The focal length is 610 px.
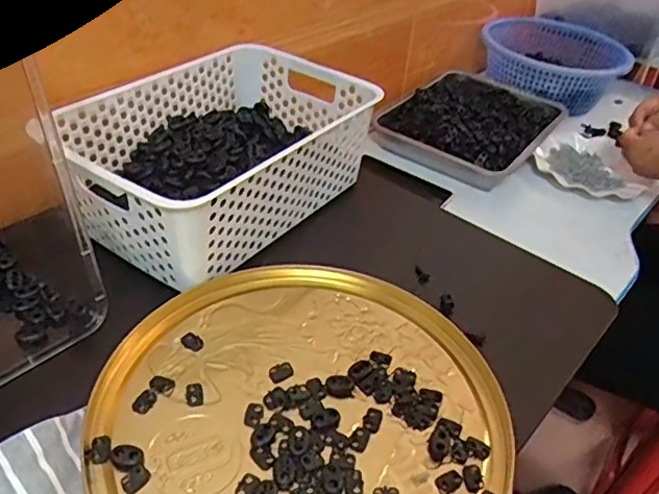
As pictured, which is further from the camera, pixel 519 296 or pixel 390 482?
pixel 519 296

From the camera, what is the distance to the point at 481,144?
94.4cm

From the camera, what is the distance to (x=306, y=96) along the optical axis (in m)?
0.72

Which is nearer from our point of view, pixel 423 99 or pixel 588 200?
pixel 588 200

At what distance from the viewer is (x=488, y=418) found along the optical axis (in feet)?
1.50

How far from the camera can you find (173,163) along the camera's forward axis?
63.3cm

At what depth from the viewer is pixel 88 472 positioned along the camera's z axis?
40.1 cm

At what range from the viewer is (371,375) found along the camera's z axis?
0.47m

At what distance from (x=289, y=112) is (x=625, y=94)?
0.85 metres

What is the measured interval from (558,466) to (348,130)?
116.2 cm

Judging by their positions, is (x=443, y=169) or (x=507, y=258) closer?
(x=507, y=258)

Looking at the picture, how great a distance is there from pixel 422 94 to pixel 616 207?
37.4 centimetres

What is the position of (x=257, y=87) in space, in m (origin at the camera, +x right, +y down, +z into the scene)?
(-0.090, -0.198, 0.749)

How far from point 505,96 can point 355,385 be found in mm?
808

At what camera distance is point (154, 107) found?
0.65 metres

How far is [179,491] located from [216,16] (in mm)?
525

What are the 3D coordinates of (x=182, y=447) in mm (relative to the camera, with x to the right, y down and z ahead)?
(-101, 138, 418)

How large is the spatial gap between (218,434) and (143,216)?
188 millimetres

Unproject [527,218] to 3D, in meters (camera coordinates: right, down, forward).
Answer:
(0.301, -0.044, 0.922)

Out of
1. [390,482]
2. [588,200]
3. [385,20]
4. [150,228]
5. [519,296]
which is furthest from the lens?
[385,20]

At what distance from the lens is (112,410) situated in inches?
17.23

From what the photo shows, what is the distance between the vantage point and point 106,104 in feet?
1.99

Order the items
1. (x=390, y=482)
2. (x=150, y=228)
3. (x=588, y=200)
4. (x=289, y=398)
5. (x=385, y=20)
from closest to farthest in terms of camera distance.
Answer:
1. (x=390, y=482)
2. (x=289, y=398)
3. (x=150, y=228)
4. (x=588, y=200)
5. (x=385, y=20)
